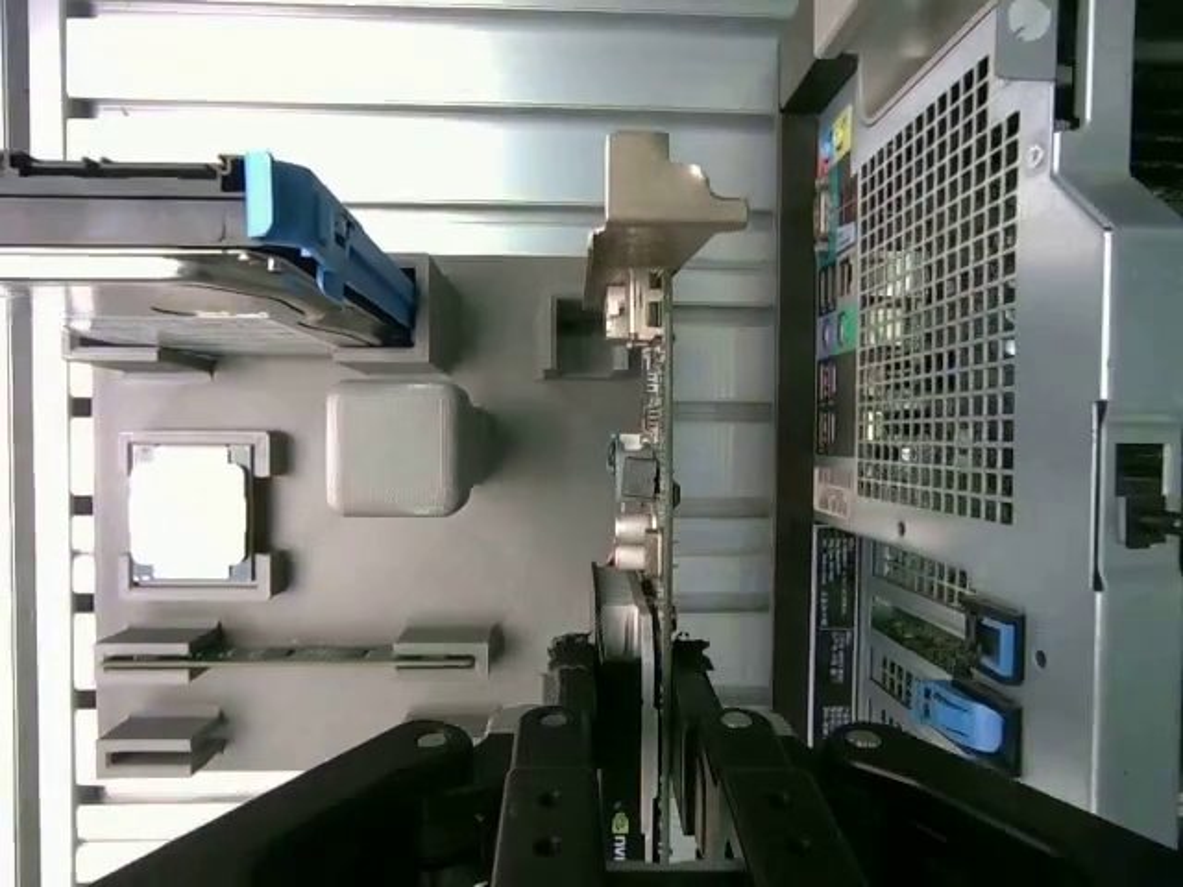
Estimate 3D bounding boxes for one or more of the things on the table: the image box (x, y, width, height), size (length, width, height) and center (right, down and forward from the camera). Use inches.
1. gray component tray: [96, 711, 128, 67]; [1.6, 0.7, 1.2]; [-6.5, 4.5, 11.1] in
2. gray component tray: [96, 625, 126, 62]; [1.5, 0.7, 1.3]; [-6.5, 3.2, 11.1] in
3. gray component tray: [118, 431, 165, 171]; [2.6, 2.4, 0.8]; [-5.9, 1.1, 11.3] in

